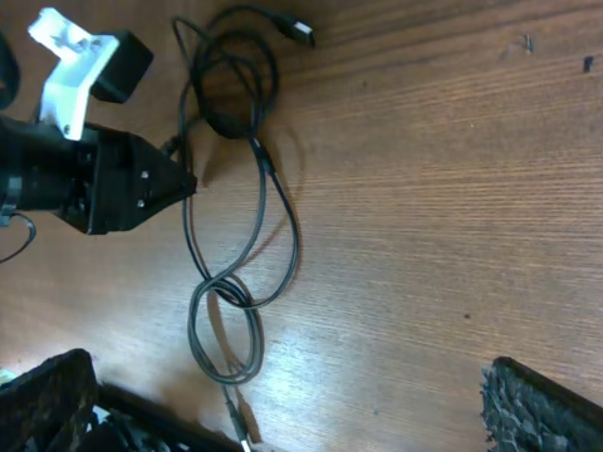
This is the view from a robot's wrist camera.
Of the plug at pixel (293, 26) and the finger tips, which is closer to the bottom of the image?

The finger tips are closer to the bottom edge than the plug at pixel (293, 26).

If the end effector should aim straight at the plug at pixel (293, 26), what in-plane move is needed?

0.2 centimeters left and 7.9 centimeters up to line up with the plug at pixel (293, 26).

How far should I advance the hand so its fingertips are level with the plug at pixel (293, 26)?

Around 21.8 centimeters to go.

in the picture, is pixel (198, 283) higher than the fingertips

Yes.

